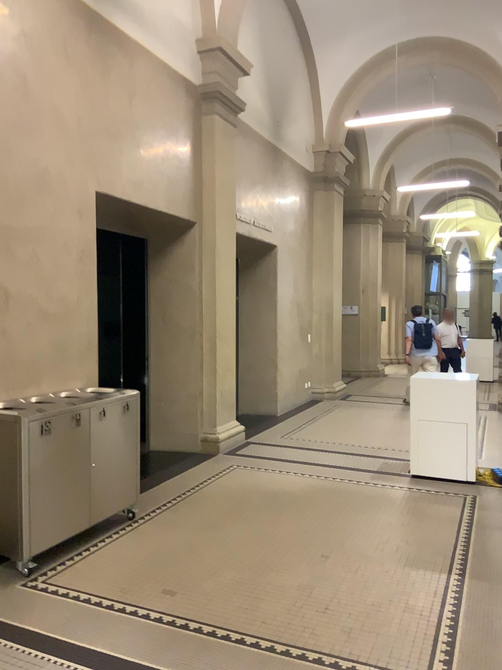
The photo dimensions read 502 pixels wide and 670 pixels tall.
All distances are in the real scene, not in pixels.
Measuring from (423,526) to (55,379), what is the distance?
3.03 meters

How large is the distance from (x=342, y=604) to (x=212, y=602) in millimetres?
723

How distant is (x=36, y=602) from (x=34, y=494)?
626 mm

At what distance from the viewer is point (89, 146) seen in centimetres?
472

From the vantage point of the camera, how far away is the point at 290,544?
387 cm

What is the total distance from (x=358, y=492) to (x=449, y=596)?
1852 mm

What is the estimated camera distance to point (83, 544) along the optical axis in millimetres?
3857

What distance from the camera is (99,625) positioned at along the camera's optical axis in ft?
9.47

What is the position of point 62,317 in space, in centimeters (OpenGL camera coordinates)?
(-150, 9, -445)

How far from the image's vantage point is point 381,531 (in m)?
4.07

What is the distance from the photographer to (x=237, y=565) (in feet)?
11.6

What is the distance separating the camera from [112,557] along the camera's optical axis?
12.0 feet

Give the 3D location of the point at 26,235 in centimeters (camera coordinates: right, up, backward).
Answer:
(-165, 68, -409)

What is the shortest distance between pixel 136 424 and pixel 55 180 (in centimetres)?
201

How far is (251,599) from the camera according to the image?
3123 millimetres

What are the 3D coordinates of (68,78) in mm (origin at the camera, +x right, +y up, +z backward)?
(-1479, 2022, -4516)

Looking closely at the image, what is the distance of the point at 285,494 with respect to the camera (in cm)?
492
